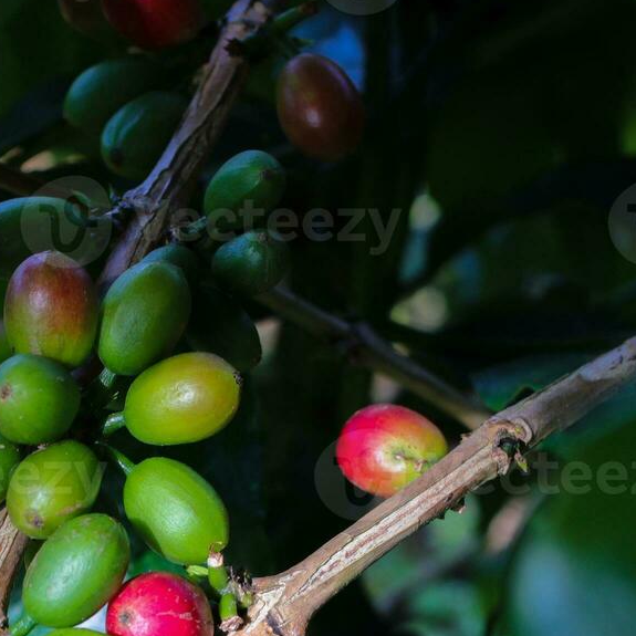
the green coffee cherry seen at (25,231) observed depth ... 18.2cm
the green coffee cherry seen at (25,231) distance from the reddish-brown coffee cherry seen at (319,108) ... 5.2cm
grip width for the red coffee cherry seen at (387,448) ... 1.1cm
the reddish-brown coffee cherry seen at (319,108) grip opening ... 1.2cm
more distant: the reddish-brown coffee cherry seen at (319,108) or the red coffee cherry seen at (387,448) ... the reddish-brown coffee cherry
